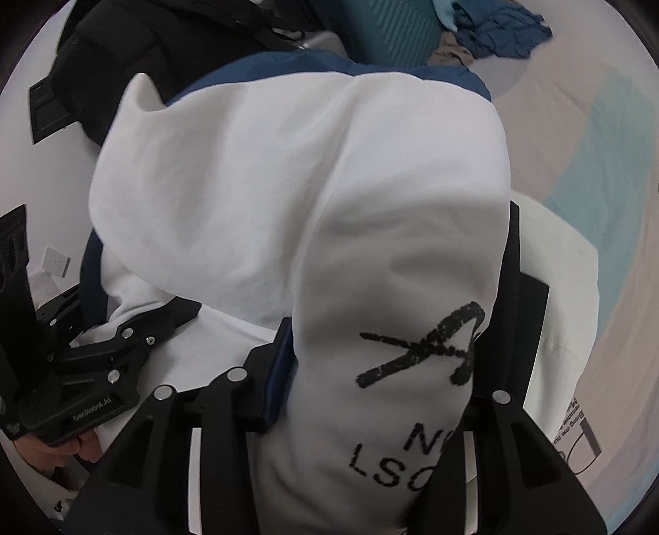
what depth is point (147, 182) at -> 11 cm
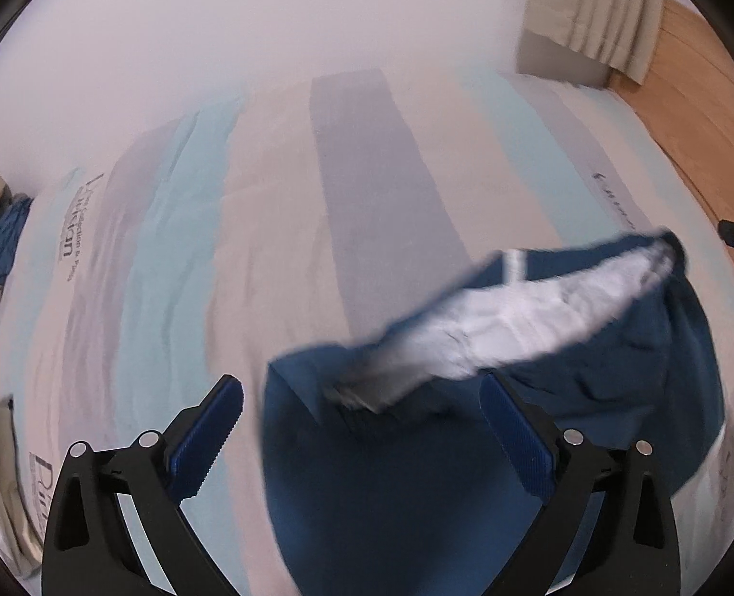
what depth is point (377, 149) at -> 37 cm
